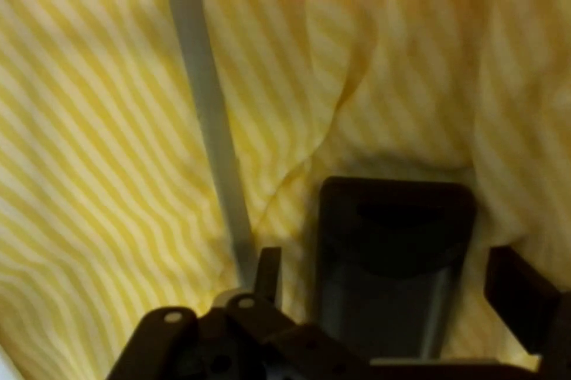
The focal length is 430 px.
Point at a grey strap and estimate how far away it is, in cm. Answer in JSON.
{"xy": [222, 142], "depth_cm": 15.1}
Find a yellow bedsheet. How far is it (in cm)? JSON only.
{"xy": [505, 95], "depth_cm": 12.9}
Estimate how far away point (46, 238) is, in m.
0.166
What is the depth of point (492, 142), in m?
0.138
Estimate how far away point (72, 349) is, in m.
0.189
